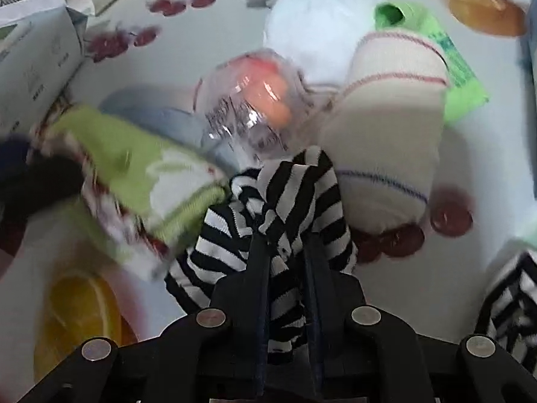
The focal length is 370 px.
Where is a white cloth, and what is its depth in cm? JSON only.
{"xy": [379, 137], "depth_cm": 12.5}
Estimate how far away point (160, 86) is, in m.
0.225
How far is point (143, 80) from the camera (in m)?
0.232
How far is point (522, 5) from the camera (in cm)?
23.0
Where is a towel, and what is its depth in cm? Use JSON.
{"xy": [149, 192], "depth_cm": 14.0}
